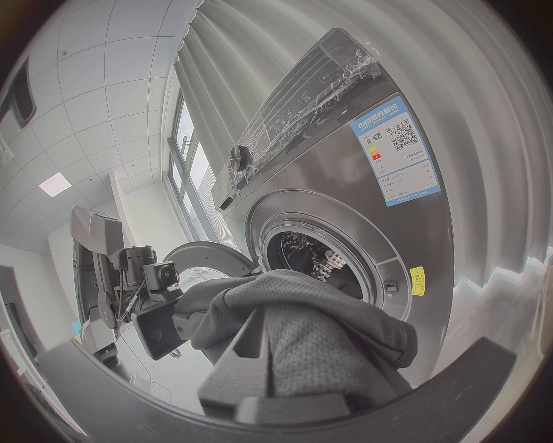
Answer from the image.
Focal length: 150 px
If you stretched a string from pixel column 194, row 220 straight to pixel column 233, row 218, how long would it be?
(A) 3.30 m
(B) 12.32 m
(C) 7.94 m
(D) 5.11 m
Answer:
A
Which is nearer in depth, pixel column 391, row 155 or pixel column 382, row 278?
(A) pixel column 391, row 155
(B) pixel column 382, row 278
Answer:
A
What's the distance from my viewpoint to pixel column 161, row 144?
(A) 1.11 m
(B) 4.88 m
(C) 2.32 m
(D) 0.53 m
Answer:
C
